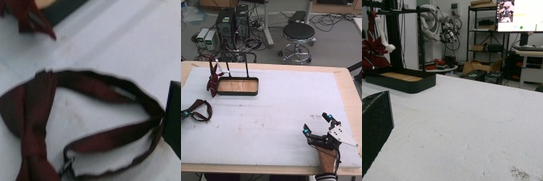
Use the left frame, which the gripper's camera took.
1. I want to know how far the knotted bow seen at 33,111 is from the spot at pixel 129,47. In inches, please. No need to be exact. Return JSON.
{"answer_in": 4}
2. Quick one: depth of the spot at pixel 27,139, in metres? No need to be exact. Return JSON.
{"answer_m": 0.18}
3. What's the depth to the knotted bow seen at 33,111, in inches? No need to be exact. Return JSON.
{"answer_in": 8}
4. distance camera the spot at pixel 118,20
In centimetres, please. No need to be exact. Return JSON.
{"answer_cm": 27}
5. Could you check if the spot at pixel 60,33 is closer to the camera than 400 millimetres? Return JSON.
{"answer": true}
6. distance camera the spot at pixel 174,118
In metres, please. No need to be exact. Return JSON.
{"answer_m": 0.10}
